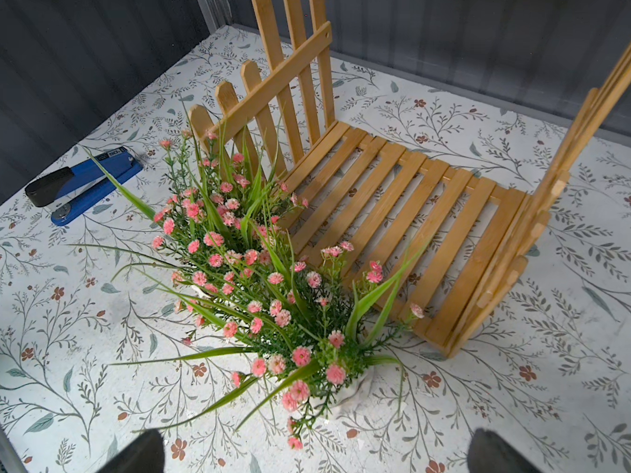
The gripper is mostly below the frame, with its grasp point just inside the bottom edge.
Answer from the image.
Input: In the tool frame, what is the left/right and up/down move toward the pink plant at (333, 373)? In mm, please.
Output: Aligning the claw with the pink plant at (333, 373) in the gripper frame takes 4 millimeters to the right and 28 millimeters down.
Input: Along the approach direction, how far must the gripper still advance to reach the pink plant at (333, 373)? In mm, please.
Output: The approach-axis offset between the TCP and the pink plant at (333, 373) is 60 millimeters.
